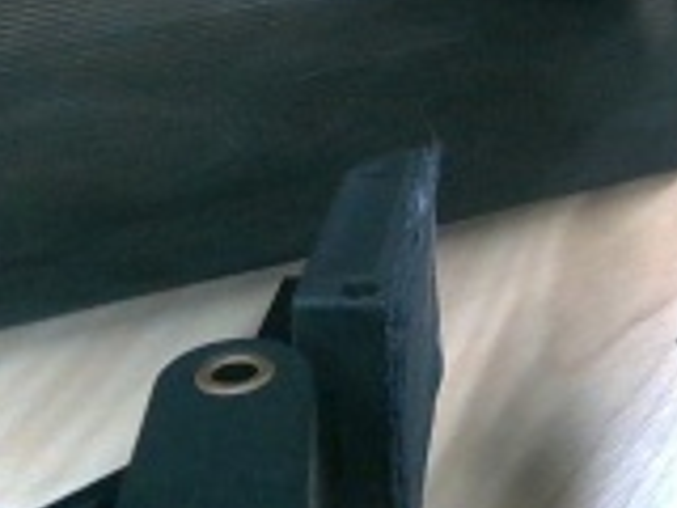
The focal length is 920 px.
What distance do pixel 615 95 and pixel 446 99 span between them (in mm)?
26

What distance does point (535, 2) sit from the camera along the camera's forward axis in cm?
9.5

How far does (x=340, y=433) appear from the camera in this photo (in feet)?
0.242

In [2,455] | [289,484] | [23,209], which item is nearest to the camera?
[289,484]

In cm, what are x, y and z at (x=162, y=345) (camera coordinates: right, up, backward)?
(-2.4, -1.3, -13.6)

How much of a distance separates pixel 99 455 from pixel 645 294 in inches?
3.22

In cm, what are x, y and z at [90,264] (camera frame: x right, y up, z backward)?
(-3.0, -0.1, -12.1)

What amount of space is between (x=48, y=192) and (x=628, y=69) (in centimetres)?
6.9

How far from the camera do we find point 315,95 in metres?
0.097

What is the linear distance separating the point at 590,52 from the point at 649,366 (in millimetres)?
52

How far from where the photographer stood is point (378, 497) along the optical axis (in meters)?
0.075

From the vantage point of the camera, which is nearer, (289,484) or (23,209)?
(289,484)

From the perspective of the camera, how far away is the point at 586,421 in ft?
0.424

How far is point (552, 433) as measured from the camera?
129 millimetres

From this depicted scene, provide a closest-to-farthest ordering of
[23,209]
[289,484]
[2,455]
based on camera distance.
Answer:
1. [289,484]
2. [23,209]
3. [2,455]

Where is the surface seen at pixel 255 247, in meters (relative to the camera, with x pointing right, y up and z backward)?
(-0.010, 0.001, -0.127)

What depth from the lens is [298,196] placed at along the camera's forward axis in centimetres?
11.4

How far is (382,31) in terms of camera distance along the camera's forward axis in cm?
9.3

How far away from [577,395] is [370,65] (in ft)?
0.202

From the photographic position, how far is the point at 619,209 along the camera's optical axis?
14.3 cm

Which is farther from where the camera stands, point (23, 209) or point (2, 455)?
point (2, 455)

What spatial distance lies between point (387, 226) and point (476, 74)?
0.030 meters
